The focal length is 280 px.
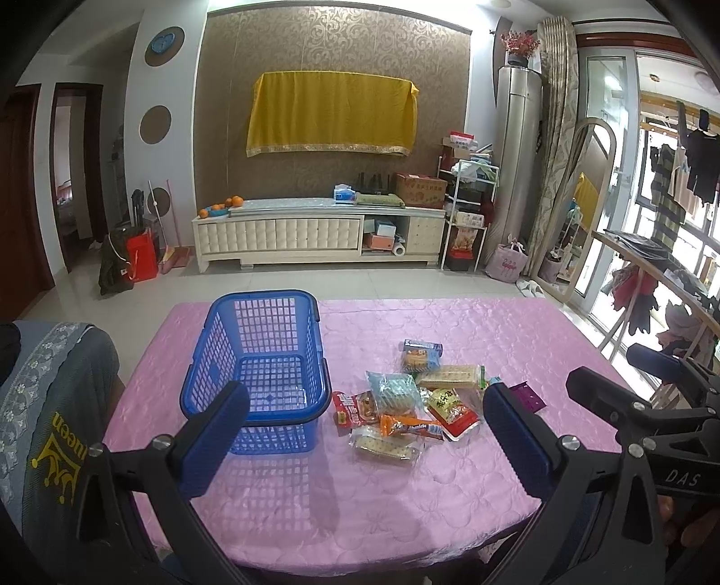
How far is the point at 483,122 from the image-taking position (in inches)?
66.41

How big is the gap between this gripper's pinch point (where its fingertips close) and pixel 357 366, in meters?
0.371

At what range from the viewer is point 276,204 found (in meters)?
1.598

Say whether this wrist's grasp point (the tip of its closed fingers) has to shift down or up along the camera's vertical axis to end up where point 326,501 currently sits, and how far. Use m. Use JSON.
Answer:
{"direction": "down", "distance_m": 0.209}

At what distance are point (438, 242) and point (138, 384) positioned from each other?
186.1cm

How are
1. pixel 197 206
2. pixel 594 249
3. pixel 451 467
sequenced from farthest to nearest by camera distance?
1. pixel 197 206
2. pixel 594 249
3. pixel 451 467

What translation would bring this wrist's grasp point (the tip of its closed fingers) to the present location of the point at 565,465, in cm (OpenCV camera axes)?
(5.6, 1.0, -8.0)

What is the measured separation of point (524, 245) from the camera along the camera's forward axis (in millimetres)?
1886

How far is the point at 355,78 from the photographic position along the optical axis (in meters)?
1.381

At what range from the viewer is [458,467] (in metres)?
0.319

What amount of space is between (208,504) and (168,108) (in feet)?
7.383

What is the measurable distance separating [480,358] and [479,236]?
155.4 centimetres

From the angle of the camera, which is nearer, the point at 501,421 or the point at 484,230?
the point at 501,421

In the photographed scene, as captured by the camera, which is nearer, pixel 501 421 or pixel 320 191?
pixel 501 421

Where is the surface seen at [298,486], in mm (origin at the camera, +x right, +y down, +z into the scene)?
(-84, 232, 284)

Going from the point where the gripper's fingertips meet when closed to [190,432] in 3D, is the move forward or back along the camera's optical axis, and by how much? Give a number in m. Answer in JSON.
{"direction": "back", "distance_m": 0.063}

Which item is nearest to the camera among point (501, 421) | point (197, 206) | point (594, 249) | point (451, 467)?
point (501, 421)

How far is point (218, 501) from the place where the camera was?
0.811 ft

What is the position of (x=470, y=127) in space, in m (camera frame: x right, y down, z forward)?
(0.830, -1.375, 1.720)

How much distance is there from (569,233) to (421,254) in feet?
5.470

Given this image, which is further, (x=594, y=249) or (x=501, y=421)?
(x=594, y=249)

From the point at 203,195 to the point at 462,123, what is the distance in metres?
2.043

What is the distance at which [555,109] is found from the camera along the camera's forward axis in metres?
1.253

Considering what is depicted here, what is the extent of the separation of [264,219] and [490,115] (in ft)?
6.243

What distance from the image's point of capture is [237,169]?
1.644m

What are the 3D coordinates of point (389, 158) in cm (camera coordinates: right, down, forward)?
(18.0, -105.1, 179.6)

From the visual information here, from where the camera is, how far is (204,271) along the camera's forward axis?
1638 mm
